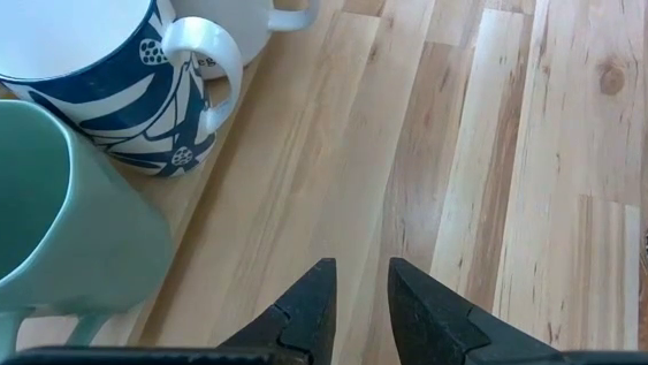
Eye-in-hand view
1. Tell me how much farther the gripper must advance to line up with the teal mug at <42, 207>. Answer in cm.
roughly 9.4 centimeters
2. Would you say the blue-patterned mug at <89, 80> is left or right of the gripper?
left
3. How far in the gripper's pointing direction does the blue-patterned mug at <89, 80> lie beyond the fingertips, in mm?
roughly 63 millimeters
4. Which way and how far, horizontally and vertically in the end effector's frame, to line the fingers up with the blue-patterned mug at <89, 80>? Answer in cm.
left by 11.0 centimeters, up by 5.4 centimeters
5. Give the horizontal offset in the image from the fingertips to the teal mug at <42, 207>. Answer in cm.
left by 17.0 centimeters
